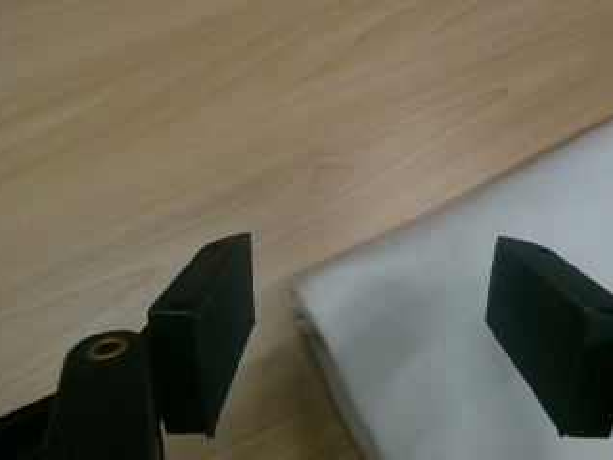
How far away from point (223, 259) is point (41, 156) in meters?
0.118

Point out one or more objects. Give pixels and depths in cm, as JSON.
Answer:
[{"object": "cloth", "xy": [460, 324], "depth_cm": 11.6}]

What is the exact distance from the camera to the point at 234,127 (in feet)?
0.576

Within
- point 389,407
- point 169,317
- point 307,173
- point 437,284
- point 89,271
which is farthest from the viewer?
point 307,173

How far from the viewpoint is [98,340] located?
70 millimetres

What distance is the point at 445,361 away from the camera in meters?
0.108

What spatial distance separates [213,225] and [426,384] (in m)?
0.092

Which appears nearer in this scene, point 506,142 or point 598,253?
point 598,253

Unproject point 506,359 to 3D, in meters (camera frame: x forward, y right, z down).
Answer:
(0.110, 0.055, 0.036)

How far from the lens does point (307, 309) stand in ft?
0.425

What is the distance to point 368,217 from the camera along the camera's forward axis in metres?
0.160

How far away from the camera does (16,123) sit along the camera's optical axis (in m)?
0.171

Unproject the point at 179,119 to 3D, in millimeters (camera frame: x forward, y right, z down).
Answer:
(176, -53, -46)

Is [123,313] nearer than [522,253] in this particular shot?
No

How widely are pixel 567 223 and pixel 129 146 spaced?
176mm

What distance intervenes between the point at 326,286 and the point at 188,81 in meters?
0.119

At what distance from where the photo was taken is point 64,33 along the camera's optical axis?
194 mm

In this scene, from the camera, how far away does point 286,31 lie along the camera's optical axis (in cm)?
20.2
